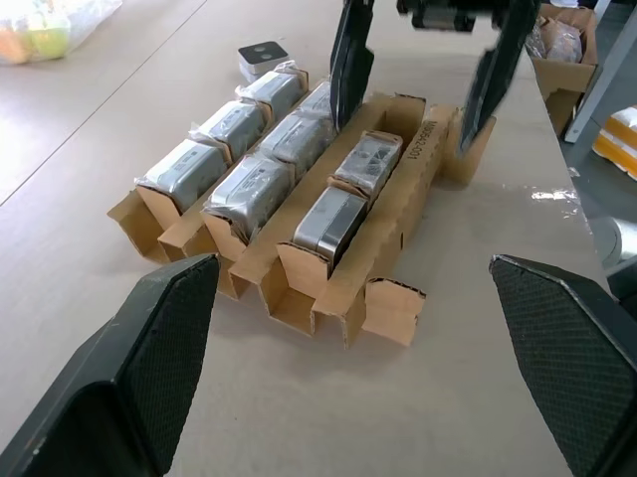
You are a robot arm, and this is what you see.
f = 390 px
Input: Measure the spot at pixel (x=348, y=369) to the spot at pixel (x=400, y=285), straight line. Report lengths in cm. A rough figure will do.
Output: 5
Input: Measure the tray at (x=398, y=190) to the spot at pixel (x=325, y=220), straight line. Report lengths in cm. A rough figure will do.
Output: 5
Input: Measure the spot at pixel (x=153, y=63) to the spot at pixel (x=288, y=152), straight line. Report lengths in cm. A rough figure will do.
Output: 26
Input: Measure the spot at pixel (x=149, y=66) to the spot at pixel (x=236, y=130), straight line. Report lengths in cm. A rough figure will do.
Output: 21
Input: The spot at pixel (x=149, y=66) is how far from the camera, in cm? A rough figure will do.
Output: 38
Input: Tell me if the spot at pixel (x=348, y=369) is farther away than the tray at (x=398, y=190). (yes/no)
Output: No.
